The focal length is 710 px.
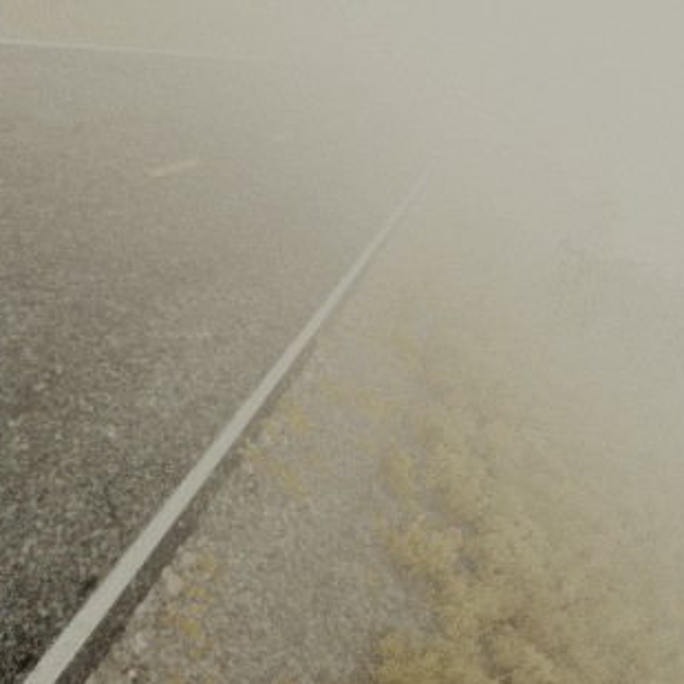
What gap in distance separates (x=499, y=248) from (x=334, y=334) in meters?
17.0

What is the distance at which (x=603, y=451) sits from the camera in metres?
16.6

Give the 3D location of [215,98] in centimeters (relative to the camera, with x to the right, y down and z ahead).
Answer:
(-320, -586, 1901)

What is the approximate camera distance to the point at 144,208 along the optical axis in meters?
11.2

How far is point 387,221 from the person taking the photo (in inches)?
817

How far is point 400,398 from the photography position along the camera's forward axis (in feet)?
39.6

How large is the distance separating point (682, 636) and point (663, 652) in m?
1.02

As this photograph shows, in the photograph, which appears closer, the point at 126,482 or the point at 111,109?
the point at 126,482

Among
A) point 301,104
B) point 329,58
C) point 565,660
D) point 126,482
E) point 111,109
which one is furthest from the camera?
point 329,58

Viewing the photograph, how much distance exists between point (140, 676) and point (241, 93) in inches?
736

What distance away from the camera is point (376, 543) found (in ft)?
27.3

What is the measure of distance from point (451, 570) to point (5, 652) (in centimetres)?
550

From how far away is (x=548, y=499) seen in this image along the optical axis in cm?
1124

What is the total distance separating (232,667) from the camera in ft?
18.4

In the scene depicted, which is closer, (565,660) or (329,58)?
(565,660)

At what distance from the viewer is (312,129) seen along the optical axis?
23.3m

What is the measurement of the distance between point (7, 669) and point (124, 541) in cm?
160

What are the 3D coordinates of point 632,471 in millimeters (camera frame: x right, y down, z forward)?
(6901, 3150, 16745)

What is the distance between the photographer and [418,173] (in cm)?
3028

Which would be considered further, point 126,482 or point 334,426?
point 334,426

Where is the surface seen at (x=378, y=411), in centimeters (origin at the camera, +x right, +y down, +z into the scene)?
(57, 115, 1110)

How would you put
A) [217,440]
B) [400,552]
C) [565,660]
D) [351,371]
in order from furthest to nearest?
[351,371] > [565,660] > [400,552] > [217,440]
